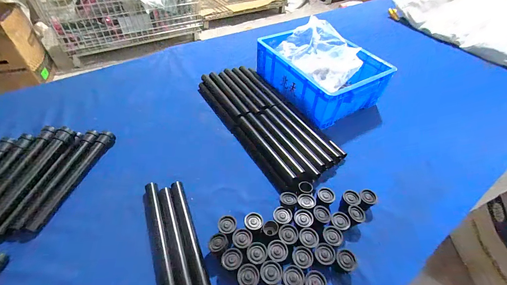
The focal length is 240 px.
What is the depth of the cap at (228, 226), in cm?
44.8
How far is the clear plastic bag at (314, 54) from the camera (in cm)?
73.1
